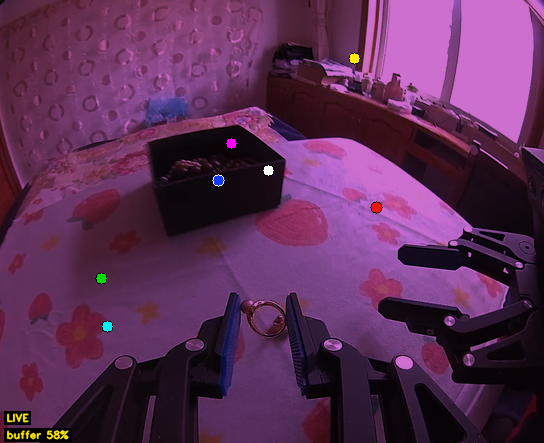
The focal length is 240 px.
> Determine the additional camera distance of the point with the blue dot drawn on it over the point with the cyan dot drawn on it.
68 mm
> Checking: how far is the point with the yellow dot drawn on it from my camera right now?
1574 mm
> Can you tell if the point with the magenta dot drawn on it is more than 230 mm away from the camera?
yes
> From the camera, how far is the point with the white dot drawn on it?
224 mm
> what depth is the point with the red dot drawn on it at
283 mm
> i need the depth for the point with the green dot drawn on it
168 mm
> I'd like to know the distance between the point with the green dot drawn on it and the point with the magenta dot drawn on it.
233 mm
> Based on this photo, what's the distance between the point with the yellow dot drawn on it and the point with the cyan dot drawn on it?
2222 mm
